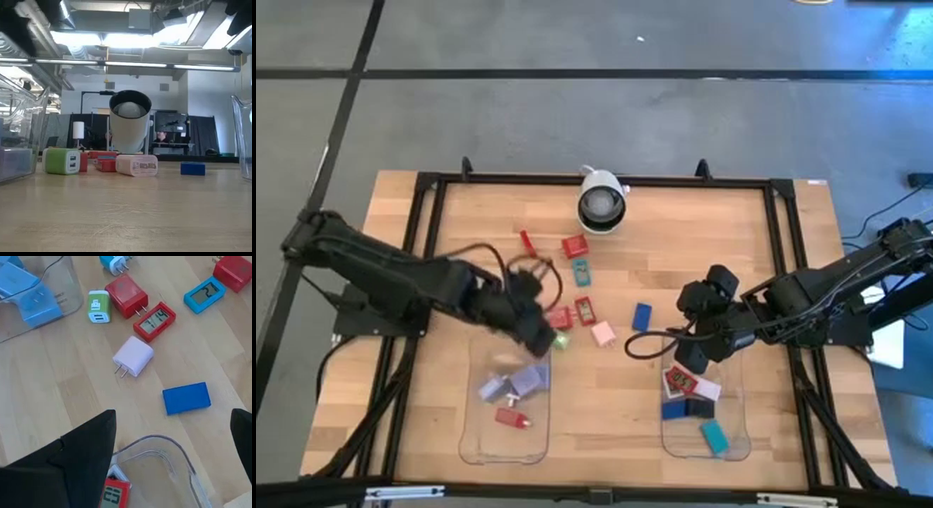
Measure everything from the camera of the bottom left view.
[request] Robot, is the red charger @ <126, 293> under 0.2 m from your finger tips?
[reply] no
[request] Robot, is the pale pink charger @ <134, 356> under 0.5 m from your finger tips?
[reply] yes
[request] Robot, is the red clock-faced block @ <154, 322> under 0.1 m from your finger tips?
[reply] no
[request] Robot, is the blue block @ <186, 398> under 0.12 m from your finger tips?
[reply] no
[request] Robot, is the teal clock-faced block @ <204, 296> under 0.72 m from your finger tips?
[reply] yes
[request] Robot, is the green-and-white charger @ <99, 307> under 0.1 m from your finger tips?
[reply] no
